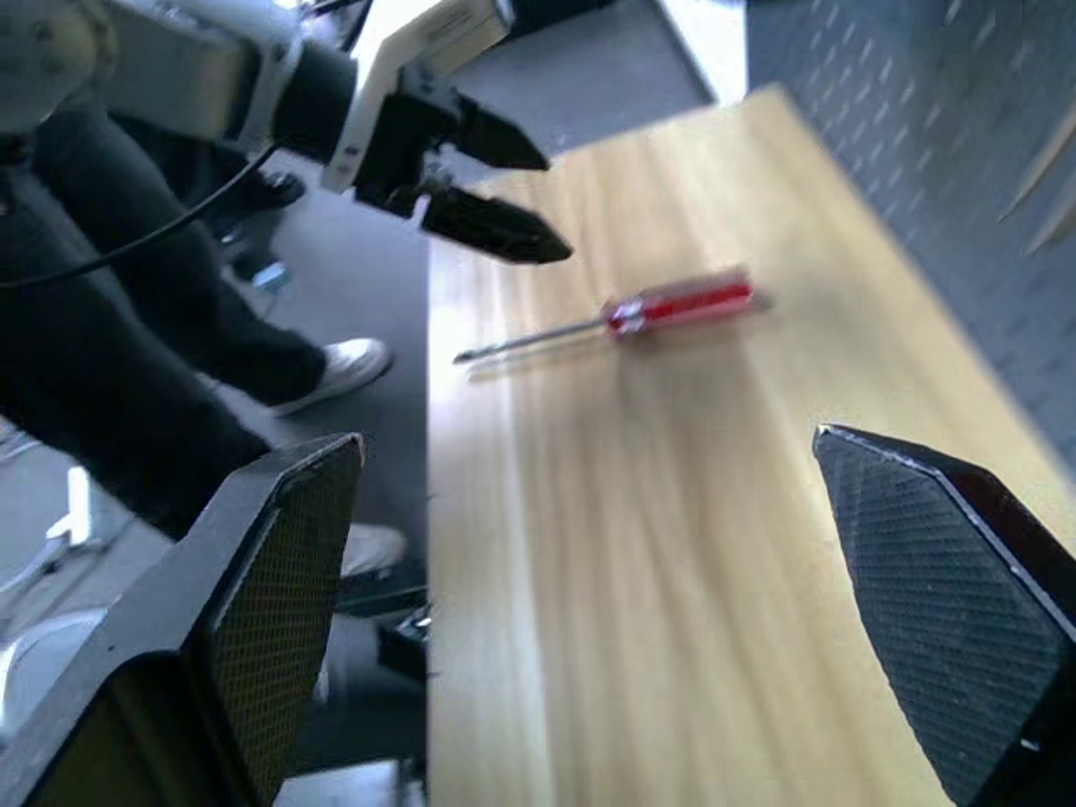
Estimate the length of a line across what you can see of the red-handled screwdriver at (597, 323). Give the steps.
Real size ≈ 18.2 cm
Opposite edges: (456, 356), (753, 287)
Size in the image = √((753 - 456)² + (356 - 287)²) = 305 px
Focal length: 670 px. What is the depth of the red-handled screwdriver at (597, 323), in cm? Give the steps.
Depth = focal length · real size / size in the image = 670 · 18.2 / 305 = 40.0 cm
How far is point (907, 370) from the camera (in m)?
0.326
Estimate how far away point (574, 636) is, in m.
0.296
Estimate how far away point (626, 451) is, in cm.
34.7
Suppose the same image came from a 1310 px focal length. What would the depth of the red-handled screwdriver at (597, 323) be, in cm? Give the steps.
Depth = focal length · real size / size in the image = 1310 · 18.2 / 305 = 78.2 cm
